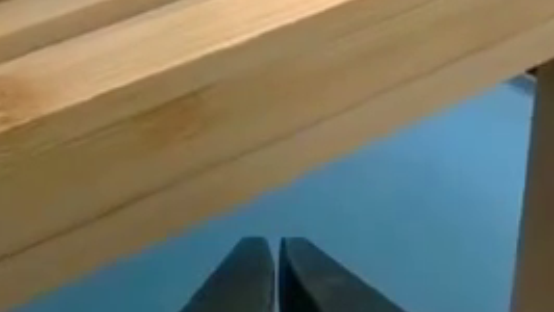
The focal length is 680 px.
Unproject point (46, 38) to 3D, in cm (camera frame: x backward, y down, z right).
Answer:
(-11.0, -2.0, -3.8)

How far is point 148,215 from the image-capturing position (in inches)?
3.98

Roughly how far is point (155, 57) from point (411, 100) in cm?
4.8

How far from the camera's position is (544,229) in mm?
180

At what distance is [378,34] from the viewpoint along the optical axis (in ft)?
0.36

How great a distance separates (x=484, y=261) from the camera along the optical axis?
0.929 ft

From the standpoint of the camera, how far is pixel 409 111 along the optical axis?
0.12m

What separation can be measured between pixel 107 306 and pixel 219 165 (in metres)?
0.19

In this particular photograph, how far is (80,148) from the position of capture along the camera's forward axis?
3.54 inches

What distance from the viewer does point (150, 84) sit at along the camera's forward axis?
0.09m

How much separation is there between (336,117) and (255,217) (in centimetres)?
20.7

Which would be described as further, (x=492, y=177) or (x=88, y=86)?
(x=492, y=177)

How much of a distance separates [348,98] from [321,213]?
0.21 m

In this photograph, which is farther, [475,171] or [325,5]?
[475,171]

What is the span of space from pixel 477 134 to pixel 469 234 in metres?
0.07

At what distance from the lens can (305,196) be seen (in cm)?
32.5

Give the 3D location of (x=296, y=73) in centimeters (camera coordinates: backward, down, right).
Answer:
(-10.4, -1.3, 0.3)

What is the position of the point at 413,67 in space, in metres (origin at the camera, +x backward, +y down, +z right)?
(-0.117, -0.015, 0.023)

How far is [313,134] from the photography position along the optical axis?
111mm

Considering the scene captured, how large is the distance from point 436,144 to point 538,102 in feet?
0.57

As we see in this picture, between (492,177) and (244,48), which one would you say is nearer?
(244,48)
